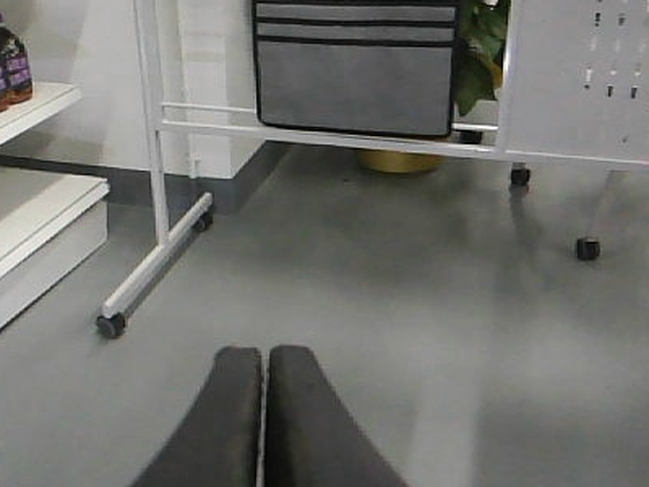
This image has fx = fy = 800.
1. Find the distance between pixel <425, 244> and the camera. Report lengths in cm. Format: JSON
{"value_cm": 207.1}
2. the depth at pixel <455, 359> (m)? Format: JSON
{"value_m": 1.644}
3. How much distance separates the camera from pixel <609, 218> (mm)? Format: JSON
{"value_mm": 2198}
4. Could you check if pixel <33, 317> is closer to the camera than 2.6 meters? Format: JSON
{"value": true}
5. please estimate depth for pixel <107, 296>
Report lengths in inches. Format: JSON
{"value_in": 72.5}
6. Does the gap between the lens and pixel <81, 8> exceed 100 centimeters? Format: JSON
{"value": true}
